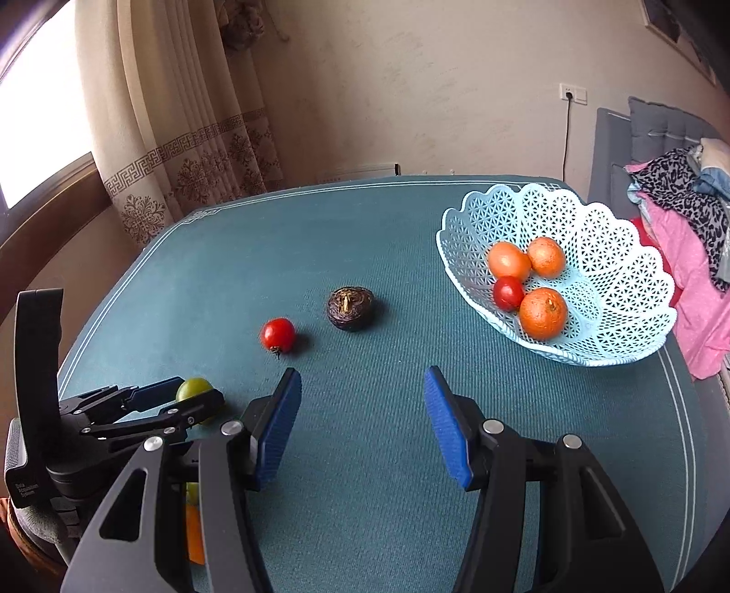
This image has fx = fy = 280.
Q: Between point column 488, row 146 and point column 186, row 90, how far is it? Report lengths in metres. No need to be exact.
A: Straight line: 1.31 m.
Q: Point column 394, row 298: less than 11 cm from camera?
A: No
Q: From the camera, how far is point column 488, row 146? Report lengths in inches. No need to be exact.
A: It's roughly 45 in from the lens.
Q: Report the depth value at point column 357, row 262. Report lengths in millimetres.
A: I'd say 293 mm.
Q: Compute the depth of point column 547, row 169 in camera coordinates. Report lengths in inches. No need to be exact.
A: Estimated at 45 in.
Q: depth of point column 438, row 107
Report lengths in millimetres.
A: Roughly 1048 mm from the viewpoint.
